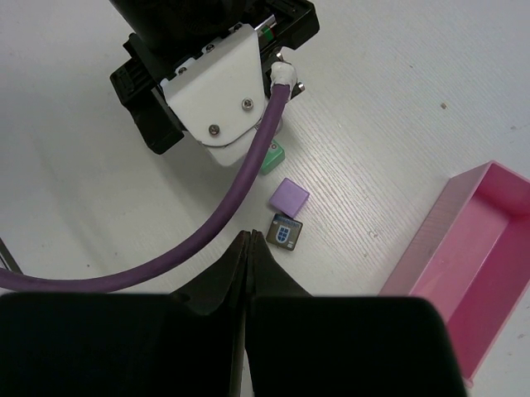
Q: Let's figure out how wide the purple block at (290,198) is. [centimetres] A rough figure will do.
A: approx. 3cm
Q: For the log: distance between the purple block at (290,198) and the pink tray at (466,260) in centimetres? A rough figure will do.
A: approx. 19cm
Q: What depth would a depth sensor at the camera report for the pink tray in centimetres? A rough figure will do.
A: approx. 32cm
